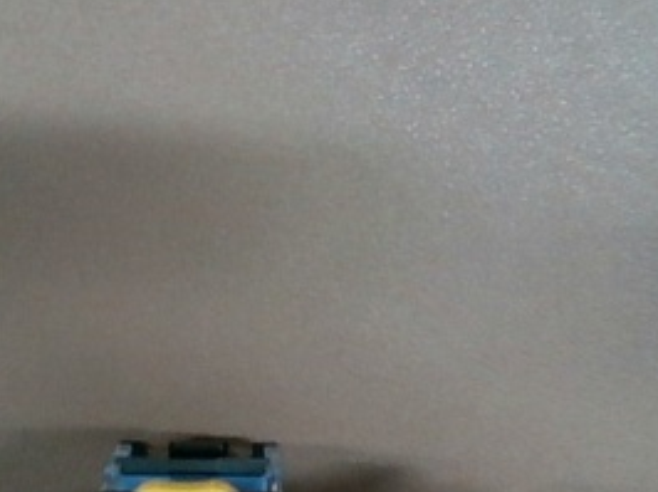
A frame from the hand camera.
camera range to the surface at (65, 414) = 7 inches
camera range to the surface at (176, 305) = 7 inches
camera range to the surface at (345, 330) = 7 inches
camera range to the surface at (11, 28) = 6 inches
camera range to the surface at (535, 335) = 7 inches
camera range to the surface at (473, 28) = 7 inches
